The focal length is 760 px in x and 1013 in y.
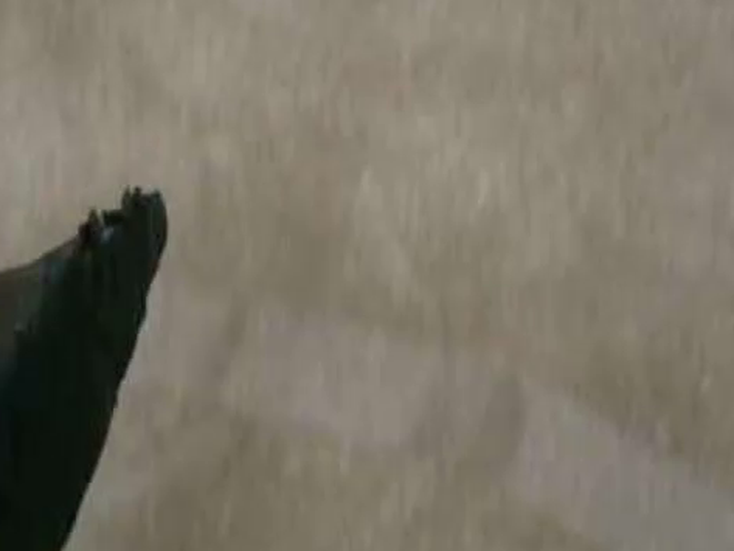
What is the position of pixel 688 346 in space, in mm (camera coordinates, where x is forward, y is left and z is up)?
(397, -172, -28)

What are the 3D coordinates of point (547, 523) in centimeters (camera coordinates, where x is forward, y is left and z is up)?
(35.7, -8.5, -8.7)

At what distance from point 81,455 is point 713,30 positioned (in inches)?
20.52

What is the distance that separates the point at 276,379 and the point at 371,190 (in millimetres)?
110

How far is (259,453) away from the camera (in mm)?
382

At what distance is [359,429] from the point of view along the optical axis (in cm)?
38.5

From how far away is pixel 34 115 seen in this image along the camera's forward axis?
0.499 metres

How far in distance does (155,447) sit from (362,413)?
0.103 metres

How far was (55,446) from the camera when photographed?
94 millimetres

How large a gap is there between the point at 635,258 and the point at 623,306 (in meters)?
0.028

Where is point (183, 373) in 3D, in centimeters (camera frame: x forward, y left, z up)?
(40.6, 9.5, -3.7)

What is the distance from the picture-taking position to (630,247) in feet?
1.410

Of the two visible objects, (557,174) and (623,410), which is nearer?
(623,410)

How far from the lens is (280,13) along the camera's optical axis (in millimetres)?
540

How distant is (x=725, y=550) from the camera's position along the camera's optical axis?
0.346 meters

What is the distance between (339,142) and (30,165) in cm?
19.1

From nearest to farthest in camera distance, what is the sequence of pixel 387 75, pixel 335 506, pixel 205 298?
pixel 335 506 → pixel 205 298 → pixel 387 75

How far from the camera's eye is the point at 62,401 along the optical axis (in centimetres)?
9.6

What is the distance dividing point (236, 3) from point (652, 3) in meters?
0.302

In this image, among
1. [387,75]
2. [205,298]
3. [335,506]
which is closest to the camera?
[335,506]

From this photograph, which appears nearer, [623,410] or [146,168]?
[623,410]

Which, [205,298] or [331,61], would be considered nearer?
[205,298]

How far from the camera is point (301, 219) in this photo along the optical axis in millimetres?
450
